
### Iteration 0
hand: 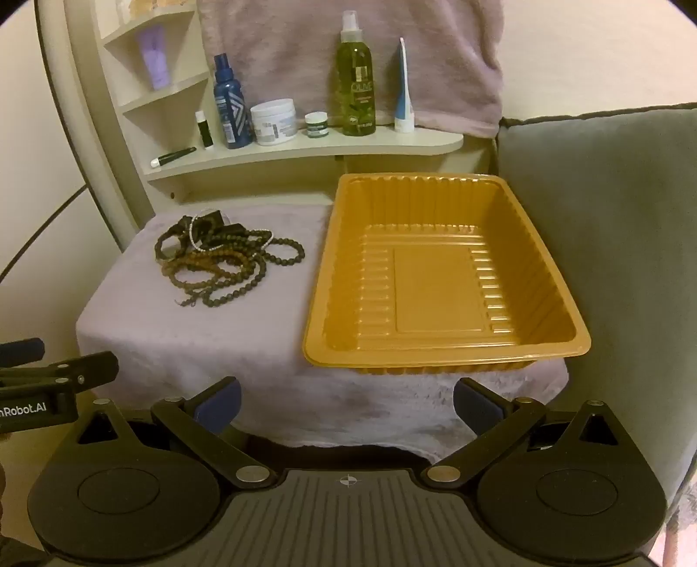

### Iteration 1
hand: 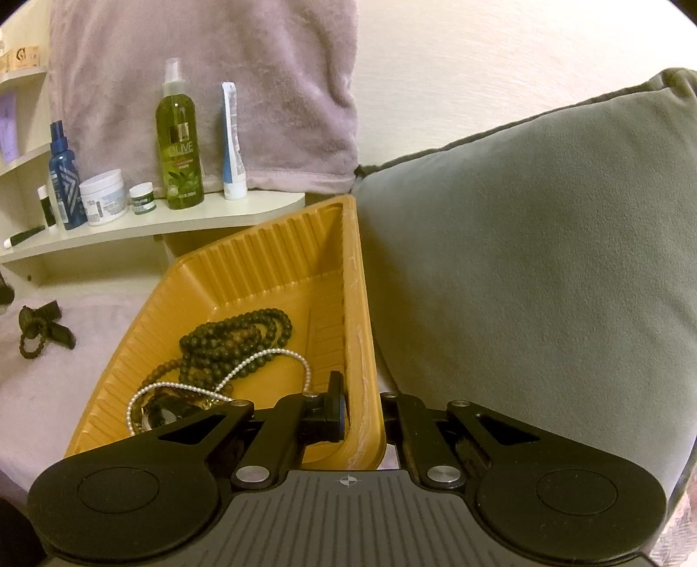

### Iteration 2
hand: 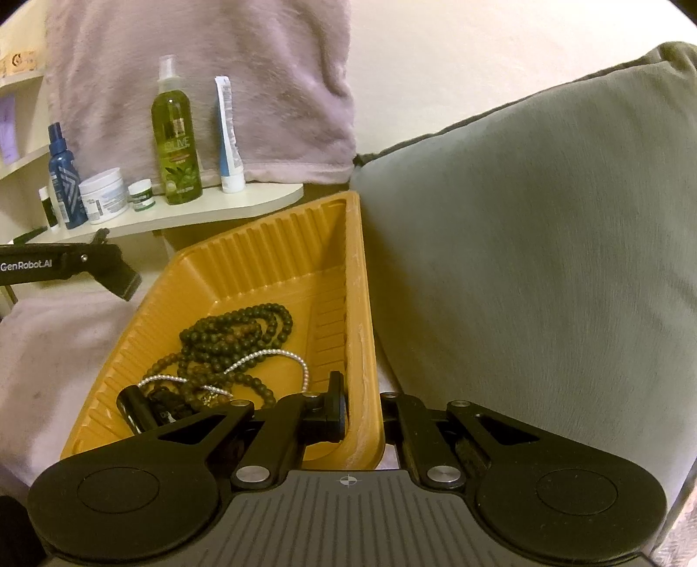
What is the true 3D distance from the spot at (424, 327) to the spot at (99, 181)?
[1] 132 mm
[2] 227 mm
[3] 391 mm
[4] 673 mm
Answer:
[3]
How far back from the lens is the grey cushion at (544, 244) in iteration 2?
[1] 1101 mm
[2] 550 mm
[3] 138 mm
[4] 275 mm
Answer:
[3]
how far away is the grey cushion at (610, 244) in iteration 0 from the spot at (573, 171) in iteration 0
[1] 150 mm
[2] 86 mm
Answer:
[2]
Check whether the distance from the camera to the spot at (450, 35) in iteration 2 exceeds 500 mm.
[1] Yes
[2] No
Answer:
[2]
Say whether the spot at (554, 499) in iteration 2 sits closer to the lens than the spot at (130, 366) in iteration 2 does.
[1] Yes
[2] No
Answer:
[1]
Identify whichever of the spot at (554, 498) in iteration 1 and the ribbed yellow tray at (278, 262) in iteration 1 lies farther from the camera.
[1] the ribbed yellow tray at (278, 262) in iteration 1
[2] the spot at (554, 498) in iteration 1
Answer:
[1]
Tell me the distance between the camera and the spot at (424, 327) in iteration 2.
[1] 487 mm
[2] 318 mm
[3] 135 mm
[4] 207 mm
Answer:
[4]
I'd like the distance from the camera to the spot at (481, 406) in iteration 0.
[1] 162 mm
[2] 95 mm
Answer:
[2]
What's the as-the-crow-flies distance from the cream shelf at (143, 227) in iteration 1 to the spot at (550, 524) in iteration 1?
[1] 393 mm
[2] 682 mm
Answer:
[1]
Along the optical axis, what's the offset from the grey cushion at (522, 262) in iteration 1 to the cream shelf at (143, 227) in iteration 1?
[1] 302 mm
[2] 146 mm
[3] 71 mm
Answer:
[2]
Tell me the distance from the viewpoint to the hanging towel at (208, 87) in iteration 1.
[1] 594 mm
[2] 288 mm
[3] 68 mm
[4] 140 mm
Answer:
[2]
